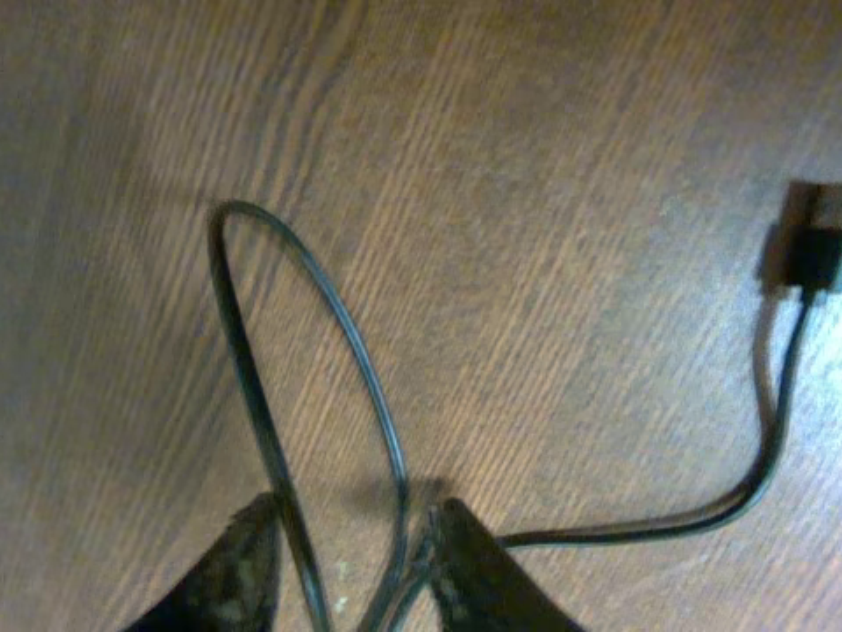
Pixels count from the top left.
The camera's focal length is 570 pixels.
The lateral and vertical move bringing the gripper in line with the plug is twelve centimetres right and three centimetres up.
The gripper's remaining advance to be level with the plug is seven centimetres.
